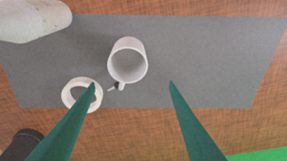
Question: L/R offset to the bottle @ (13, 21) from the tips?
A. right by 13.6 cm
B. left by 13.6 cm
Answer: B

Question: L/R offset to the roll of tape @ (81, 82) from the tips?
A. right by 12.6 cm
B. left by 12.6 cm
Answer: B

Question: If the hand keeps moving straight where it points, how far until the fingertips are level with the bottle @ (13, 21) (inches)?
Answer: 1.0 in

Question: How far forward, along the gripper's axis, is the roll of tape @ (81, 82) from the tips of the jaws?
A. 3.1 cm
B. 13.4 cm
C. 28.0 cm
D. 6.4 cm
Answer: B

